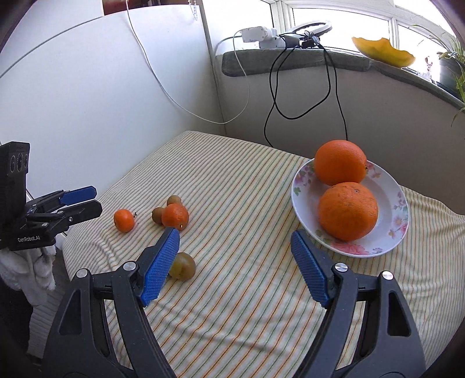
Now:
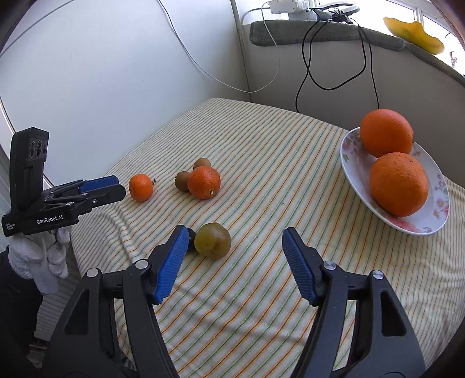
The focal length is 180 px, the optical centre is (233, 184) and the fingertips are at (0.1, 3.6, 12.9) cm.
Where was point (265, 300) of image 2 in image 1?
[224, 313]
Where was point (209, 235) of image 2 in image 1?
[177, 262]
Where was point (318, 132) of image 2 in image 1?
[278, 163]
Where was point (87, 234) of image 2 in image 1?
[79, 260]
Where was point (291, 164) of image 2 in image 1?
[250, 197]
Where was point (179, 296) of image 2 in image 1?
[157, 310]
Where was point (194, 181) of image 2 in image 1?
[167, 217]
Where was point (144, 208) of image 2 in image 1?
[127, 238]
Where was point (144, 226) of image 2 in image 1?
[129, 254]
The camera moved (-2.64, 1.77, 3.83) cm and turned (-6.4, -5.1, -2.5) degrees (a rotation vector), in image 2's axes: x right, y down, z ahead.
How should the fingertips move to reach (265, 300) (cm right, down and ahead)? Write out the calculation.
Same point in image 1: (224, 313)
Lens distortion: too large to triangulate
Depth by eye ≈ 12.2 cm
Right of the camera ≈ 2.6 cm
Down from the camera ≈ 9.4 cm
Offset = (right, down, depth) − fingertips = (2.6, 9.4, 12.2) − (0.1, 3.6, 12.9) = (2.5, 5.8, -0.7) cm
Would closing now pinch that exact spot? no
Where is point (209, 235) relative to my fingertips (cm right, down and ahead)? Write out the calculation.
Same point in image 1: (177, 262)
Lens distortion: too large to triangulate
Depth by eye ≈ 14.2 cm
Right of the camera ≈ -2.0 cm
Down from the camera ≈ 4.2 cm
Offset = (right, down, depth) − fingertips = (-2.0, 4.2, 14.2) − (0.1, 3.6, 12.9) = (-2.1, 0.6, 1.3) cm
Would closing now pinch that exact spot? maybe
